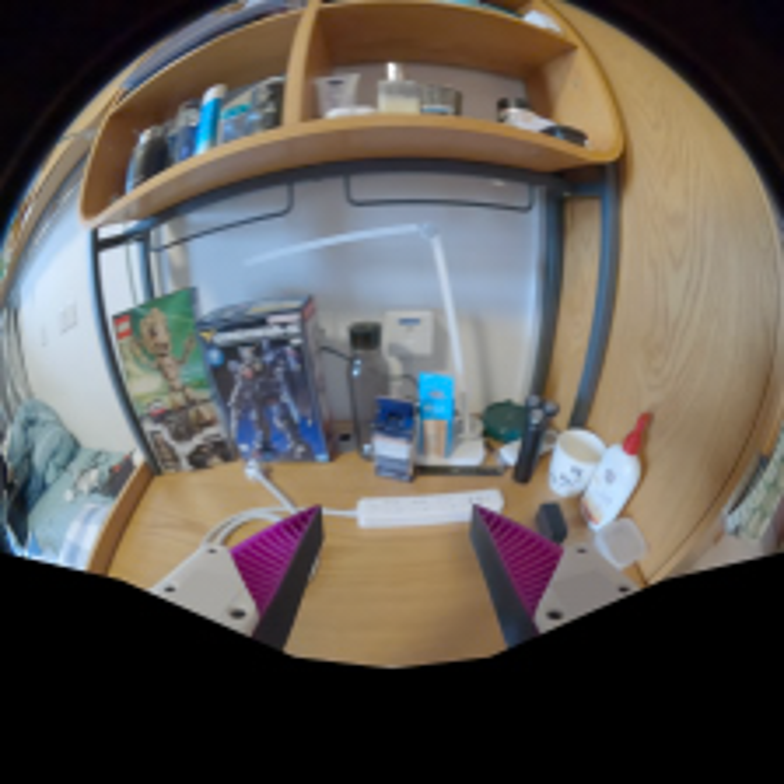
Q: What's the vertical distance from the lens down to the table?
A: 39.8 cm
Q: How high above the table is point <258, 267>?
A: 35.7 cm
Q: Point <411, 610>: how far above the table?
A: 0.0 cm
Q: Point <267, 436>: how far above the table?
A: 7.2 cm
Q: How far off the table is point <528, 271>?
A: 32.5 cm
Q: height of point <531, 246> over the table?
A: 38.0 cm
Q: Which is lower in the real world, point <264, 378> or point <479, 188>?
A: point <264, 378>
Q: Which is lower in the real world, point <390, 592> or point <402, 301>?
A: point <390, 592>
